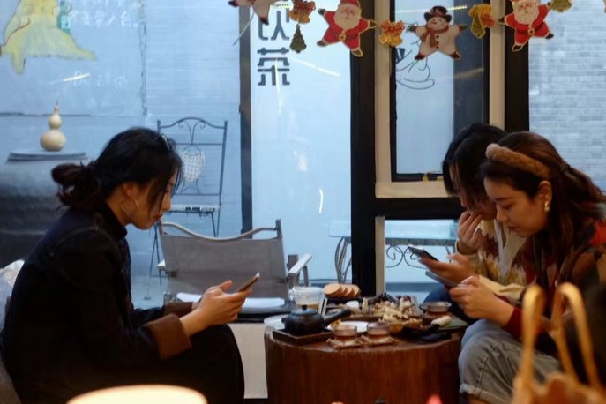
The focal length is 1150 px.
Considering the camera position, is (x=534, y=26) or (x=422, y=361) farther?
(x=534, y=26)

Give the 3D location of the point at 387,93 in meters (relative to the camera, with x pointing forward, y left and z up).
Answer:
(5.19, -0.38, 0.49)

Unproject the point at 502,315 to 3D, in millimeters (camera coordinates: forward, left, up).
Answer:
(3565, -619, -353)

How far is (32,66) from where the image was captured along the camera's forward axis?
5285mm

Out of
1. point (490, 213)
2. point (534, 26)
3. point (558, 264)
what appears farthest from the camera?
point (534, 26)

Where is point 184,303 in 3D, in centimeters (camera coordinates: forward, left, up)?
(408, 41, -36)

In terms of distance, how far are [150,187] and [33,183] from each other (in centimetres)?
189

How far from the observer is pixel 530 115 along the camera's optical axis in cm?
527

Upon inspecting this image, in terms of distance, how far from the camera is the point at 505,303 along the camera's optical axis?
359 cm

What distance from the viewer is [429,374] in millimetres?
3836

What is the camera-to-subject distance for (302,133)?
5289 mm

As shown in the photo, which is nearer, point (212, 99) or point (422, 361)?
point (422, 361)

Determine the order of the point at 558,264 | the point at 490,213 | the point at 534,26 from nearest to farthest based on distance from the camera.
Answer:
1. the point at 558,264
2. the point at 490,213
3. the point at 534,26

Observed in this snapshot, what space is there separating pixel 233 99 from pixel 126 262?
1718 mm

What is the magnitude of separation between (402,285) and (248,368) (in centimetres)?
80

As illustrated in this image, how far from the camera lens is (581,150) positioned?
530 cm

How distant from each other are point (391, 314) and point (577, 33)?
6.05ft

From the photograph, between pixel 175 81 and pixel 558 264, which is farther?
pixel 175 81

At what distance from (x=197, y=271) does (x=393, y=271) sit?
906 millimetres

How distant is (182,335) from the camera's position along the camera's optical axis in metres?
3.71

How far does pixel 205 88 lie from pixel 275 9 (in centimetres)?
48

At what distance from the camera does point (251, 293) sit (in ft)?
17.2

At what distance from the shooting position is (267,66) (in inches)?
206
